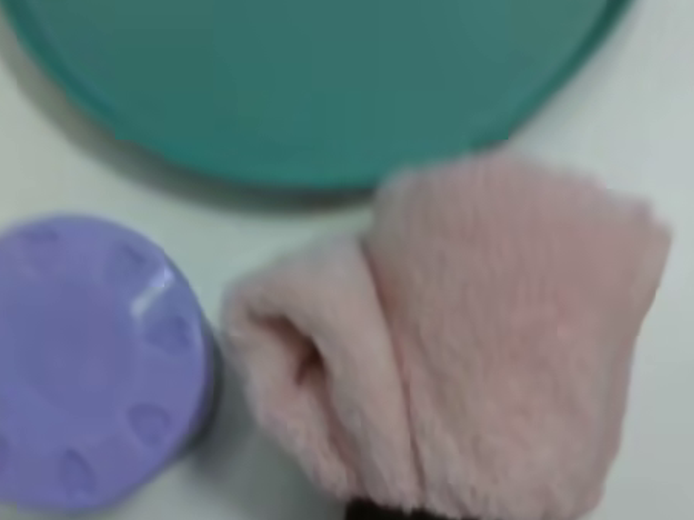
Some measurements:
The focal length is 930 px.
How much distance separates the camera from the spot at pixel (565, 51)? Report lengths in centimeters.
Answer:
30.2
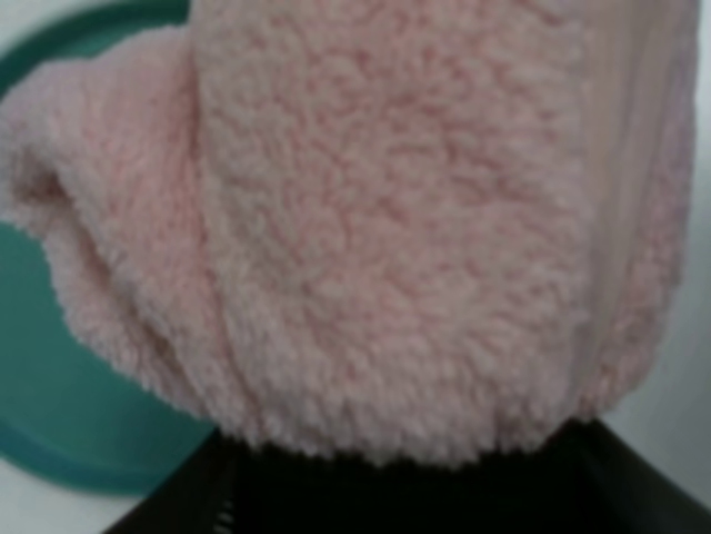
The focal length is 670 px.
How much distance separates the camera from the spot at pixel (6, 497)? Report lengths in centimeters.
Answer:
27.1
